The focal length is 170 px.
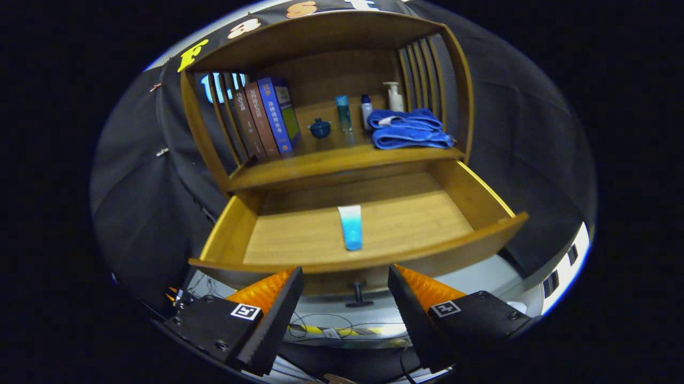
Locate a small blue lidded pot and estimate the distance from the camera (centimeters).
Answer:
[320, 128], 47.1 centimeters

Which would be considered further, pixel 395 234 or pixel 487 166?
pixel 487 166

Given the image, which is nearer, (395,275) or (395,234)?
(395,275)

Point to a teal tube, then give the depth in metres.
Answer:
(343,113), 0.462 metres

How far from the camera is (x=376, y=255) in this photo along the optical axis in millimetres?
287

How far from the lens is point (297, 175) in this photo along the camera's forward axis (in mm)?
322

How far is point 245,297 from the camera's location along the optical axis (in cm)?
7.9

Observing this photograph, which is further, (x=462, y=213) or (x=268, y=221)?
(x=268, y=221)

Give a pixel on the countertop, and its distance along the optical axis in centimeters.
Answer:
[331, 160], 35.4 centimeters

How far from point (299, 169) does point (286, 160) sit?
0.090 meters

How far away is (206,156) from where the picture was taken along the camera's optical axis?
0.847ft

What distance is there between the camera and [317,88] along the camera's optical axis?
477 millimetres

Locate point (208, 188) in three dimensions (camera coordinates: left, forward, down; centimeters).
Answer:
(102.5, 100.7, -9.6)

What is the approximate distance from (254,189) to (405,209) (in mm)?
380

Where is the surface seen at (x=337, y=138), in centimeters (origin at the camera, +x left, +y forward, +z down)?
(2.4, 48.5, -20.5)

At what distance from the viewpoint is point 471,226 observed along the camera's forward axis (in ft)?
0.947

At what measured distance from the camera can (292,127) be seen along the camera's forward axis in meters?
0.492

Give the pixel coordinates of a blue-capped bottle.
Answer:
(366, 112)

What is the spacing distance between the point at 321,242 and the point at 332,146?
27.3cm

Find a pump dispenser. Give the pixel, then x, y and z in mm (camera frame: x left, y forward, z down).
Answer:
(395, 96), at (-149, 426, -355)

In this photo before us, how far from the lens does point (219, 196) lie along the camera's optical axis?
42.52 inches

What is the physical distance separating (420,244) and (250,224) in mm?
374
